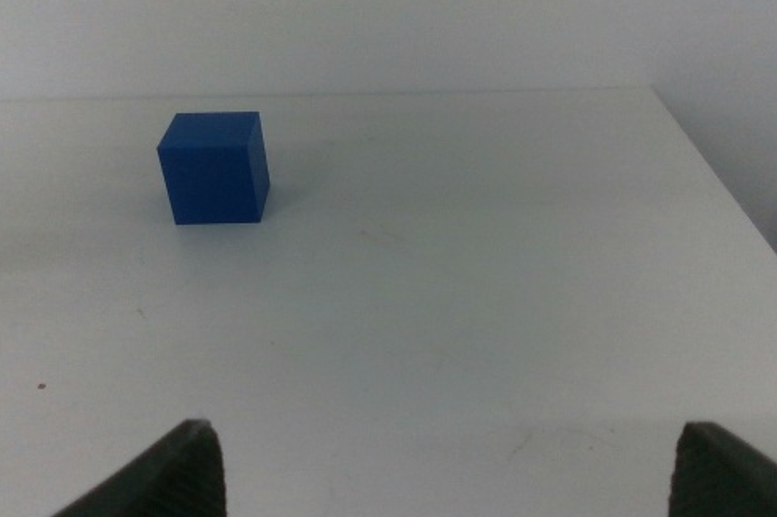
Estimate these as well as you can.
How wide must the gripper open to fit around the blue cube at pixel (212, 166)? Reply in plain English. Roughly 63 millimeters.
Next, the distance between the blue cube at pixel (212, 166) and the tabletop at pixel (510, 273). Reply in plain English. It comes to 182 millimeters.
How far does the tabletop at pixel (510, 273) lie from the point of view of this shot? Reply in plain English. It's 414 millimeters away.
